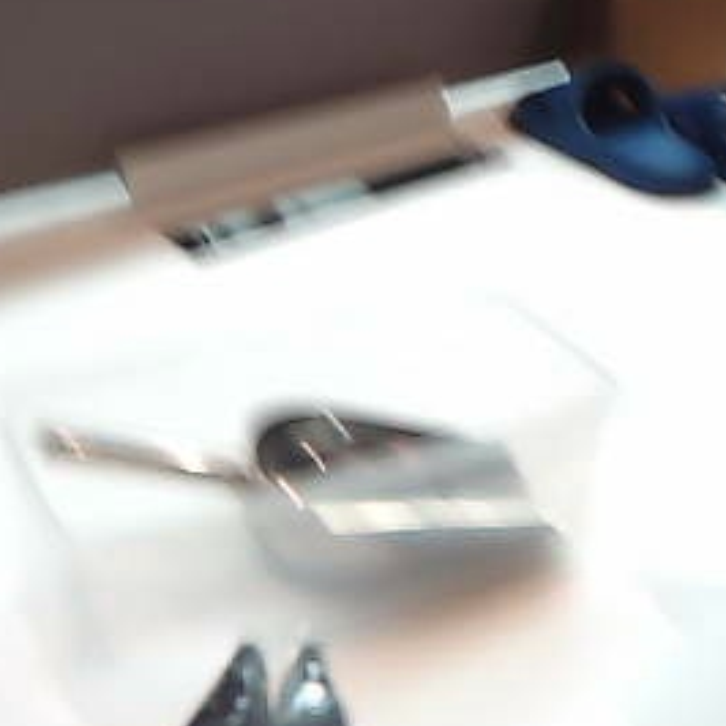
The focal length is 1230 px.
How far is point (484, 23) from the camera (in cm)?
123.2
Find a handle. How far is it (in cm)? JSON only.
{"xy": [233, 470], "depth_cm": 66.5}
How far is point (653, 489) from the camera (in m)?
0.70
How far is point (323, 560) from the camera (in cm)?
62.8
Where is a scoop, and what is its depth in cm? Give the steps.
Position in the image: (350, 498)
Edges: (301, 408), (301, 574)
Apparent size = 574 - 408 = 166 px
True size ≈ 8.4 cm
Distance from the camera = focal length * true size / apparent size = 1230 * 8.4 / 166 = 62.2 cm
